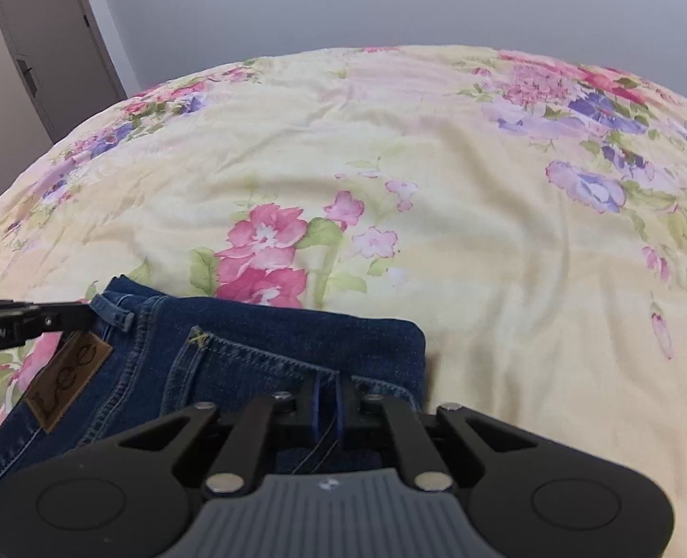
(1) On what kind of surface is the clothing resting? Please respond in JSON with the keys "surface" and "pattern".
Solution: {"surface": "fabric-covered bed", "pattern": "floral"}
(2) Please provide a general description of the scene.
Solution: A dark blue denim garment with a brown brand patch lies on a pale yellow fabric printed with pink and purple flowers. Black gripper parts extend into the view from the bottom and the left edge. A plain light-coloured wall and a grey door are visible in the background.
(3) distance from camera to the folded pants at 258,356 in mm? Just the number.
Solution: 165
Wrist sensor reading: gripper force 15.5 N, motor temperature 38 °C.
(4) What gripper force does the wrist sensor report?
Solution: 15.5 N
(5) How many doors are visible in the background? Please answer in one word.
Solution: One
